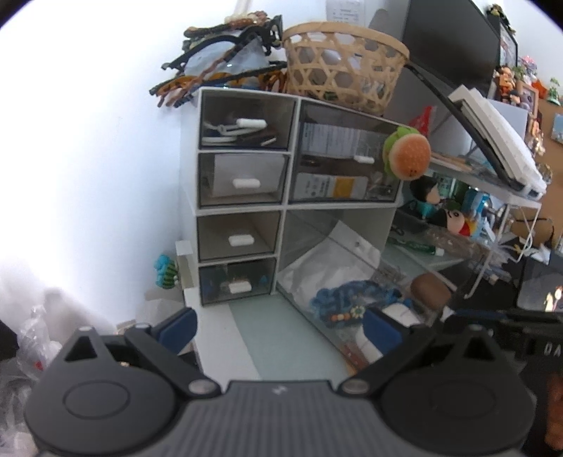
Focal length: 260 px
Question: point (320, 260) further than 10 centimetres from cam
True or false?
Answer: true

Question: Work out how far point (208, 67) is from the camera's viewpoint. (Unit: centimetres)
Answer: roughly 18.8 centimetres

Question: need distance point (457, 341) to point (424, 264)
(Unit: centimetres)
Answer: roughly 31.7 centimetres

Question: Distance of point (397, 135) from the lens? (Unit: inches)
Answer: roughly 8.4 inches

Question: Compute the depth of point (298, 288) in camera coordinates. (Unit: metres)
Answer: roughly 0.253 metres

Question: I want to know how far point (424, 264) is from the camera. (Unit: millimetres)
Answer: roughly 348 millimetres

